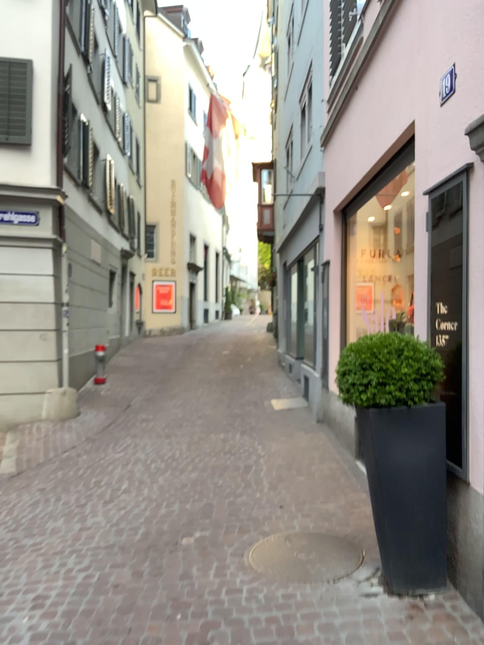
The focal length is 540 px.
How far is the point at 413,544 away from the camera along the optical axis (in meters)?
2.76

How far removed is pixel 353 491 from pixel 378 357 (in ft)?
7.01

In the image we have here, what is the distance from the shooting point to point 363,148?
4.75 meters

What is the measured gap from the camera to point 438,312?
3004 mm

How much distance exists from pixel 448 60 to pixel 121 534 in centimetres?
367

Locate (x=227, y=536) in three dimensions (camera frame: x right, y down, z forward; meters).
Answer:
(-0.10, 1.51, 3.70)

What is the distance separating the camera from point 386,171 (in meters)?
4.32

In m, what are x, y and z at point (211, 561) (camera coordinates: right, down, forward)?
(-0.18, 1.52, 3.33)

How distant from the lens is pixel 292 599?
112 inches

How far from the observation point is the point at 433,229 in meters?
3.01

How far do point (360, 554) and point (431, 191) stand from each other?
2225mm

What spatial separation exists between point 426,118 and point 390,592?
2675 mm

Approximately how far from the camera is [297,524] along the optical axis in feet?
12.7

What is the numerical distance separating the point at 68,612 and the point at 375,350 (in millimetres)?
2124

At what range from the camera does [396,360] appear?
278 centimetres

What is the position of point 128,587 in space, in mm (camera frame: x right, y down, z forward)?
(-638, 1543, 3068)

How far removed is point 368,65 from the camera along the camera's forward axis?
4.68m
